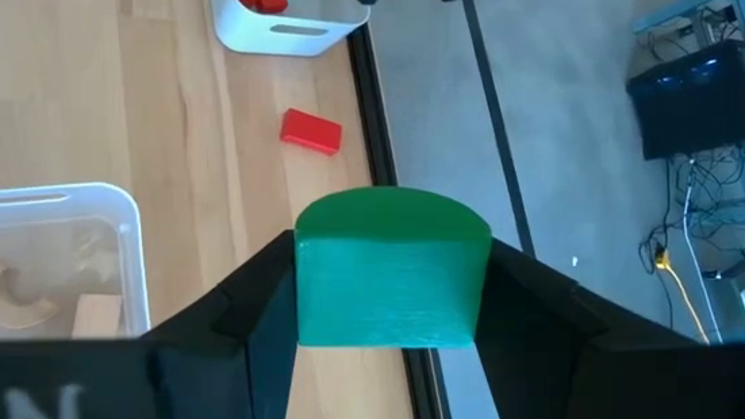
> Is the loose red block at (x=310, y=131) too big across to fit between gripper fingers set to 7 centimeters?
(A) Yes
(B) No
B
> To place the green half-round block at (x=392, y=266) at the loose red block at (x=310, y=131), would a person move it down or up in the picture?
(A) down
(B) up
B
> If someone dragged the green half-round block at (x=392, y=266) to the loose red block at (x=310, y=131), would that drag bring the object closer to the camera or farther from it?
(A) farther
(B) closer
A
